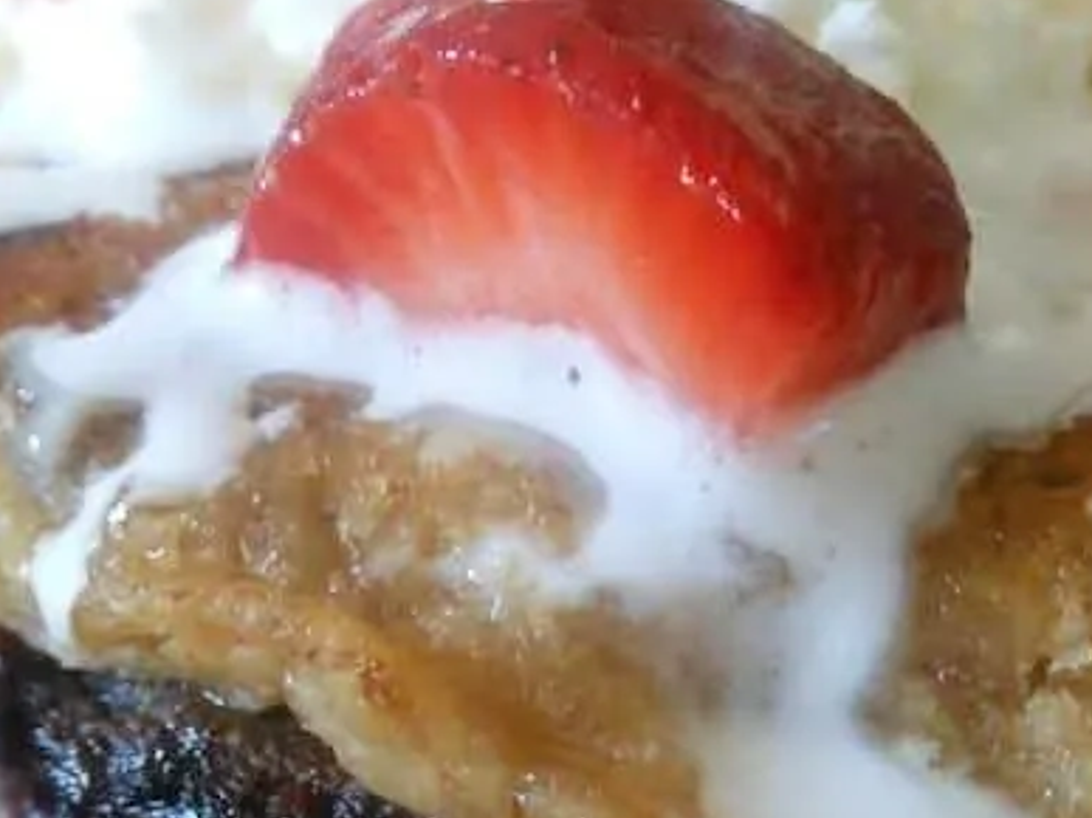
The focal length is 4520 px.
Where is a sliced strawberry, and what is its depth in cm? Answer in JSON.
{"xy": [616, 181], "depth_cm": 21.7}
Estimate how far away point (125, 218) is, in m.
0.24
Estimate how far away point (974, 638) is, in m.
0.22
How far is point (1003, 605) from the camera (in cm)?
21.8
